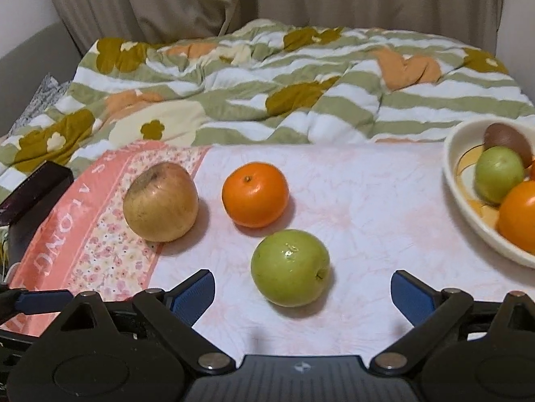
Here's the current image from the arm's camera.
In terms of width, is the large green apple at (291, 262) smaller than 8 cm? True or false? Answer: True
In the photo, is the large green apple at (291, 262) right or left of the kiwi at (500, 134)? Answer: left
Camera directions only: what left/right, up/down and forward/back move takes the large green apple at (291, 262) to the white bowl at (466, 136)? Use cm. Answer: 18.5 to the right, 10.9 up, 9.8 forward
Image-space vertical direction needed to move the kiwi at (500, 134) onto the large green apple at (291, 262): up or down? Answer: down
